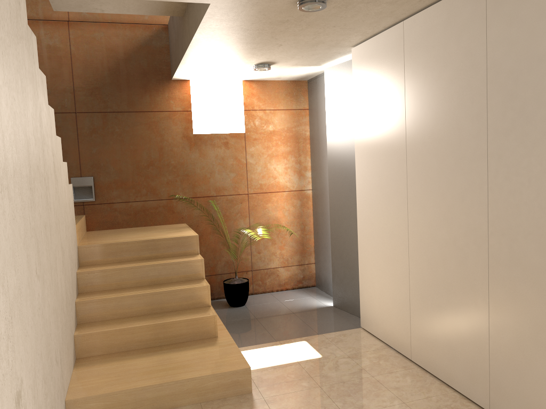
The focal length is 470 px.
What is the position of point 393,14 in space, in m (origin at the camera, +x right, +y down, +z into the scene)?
(0.82, -1.29, 3.22)

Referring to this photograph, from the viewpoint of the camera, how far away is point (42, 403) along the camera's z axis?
2188mm

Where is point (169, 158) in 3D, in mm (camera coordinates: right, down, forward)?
(-1146, -512, 5254)

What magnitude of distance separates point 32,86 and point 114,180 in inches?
103

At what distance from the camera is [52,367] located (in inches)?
98.7

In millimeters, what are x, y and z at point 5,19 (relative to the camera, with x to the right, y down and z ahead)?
(-1149, -794, 2031)

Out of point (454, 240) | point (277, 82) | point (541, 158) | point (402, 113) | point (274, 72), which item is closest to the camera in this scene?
point (541, 158)

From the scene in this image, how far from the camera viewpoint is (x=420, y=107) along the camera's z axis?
320 cm

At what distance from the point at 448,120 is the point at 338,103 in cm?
186

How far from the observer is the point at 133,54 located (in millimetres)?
5066

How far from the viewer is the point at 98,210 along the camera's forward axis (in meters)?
5.07

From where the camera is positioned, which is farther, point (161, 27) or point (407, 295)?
point (161, 27)

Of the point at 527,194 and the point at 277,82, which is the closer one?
the point at 527,194

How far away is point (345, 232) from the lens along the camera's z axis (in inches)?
187

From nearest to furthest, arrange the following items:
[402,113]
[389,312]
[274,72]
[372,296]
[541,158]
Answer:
[541,158]
[402,113]
[389,312]
[372,296]
[274,72]

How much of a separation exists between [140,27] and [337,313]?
3.67 meters

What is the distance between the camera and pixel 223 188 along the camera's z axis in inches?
215

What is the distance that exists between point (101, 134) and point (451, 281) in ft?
12.4

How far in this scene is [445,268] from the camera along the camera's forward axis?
3071 mm

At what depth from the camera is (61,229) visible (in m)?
3.22

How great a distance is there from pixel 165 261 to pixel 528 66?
310 cm

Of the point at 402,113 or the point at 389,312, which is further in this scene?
the point at 389,312

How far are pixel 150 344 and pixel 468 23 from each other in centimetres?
307
